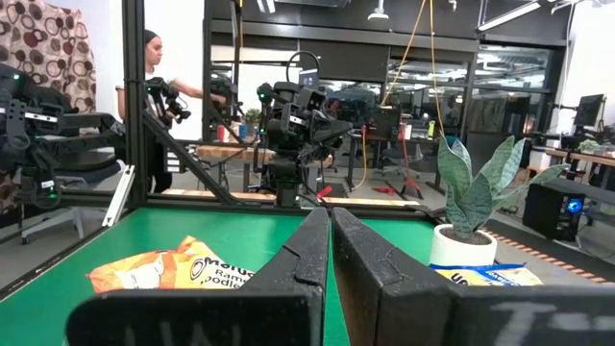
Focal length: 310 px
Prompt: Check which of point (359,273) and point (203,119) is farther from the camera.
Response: point (203,119)

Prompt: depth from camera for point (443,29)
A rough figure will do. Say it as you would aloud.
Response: four hundred two centimetres

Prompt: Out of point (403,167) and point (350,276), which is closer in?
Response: point (350,276)

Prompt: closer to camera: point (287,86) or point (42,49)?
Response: point (287,86)

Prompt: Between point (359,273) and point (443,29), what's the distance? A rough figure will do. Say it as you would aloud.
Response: four hundred seventy-two centimetres

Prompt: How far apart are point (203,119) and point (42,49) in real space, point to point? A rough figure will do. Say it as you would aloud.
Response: one hundred twenty-six centimetres

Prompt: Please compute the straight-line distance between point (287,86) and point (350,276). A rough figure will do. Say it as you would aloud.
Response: sixty-two centimetres

